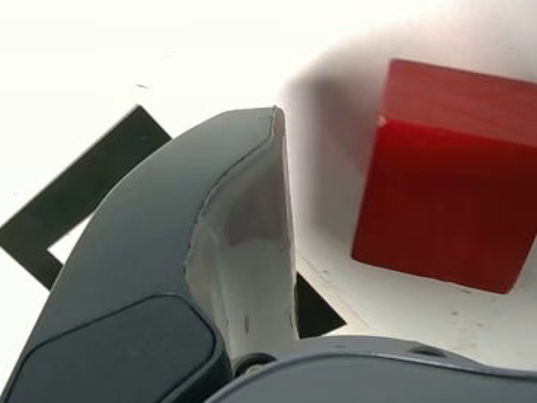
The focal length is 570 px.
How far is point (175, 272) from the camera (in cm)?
7.9
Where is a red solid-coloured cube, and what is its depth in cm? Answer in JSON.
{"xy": [470, 157], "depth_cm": 12.1}
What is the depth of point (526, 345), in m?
0.193
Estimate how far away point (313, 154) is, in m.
0.175
